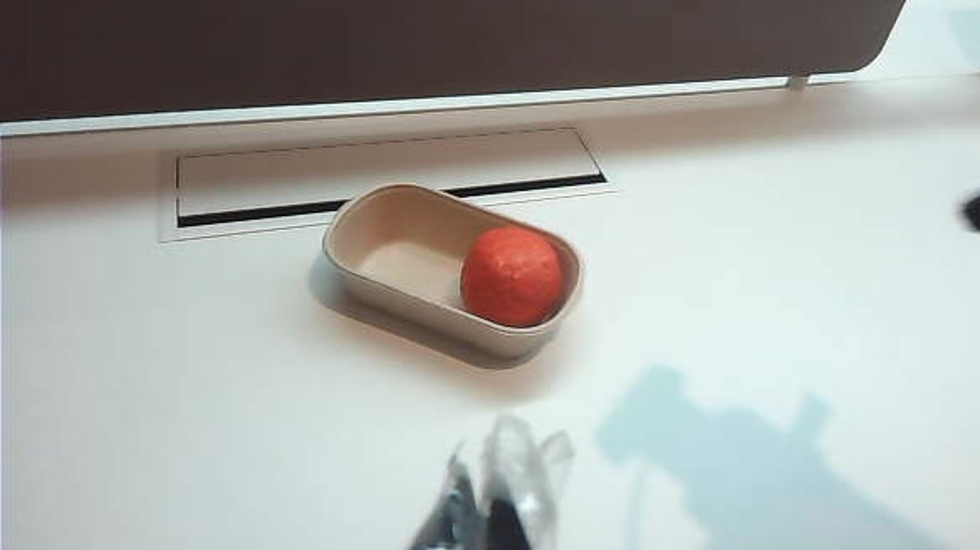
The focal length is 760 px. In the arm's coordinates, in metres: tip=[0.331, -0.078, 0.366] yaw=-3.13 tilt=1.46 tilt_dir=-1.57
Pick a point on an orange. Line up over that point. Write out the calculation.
Orange: at (512, 275)
Going straight down, the gripper lands: below the image
Gap right in the image ~ 0.006 m
Gap up in the image ~ 0.340 m
Image right, in the arm's axes = (cos(yaw), sin(yaw)) = (cos(-3.13), sin(-3.13)) = (-1.000, -0.012)
Image up, in the arm's axes = (-sin(yaw), cos(yaw)) = (0.012, -1.000)
Move = gap right * image right + gap up * image up = 0.006 * (-1.000, -0.012) + 0.340 * (0.012, -1.000) = (-0.002, -0.340) m
New position = tip + move = (0.331, -0.078) + (-0.002, -0.340) = (0.329, -0.418) m
Distance to move = sqrt((-0.002)**2 + (-0.340)**2) = 0.340 m
Lined up before the move (within 0.02 m)? 0.340 >= 0.02, so no
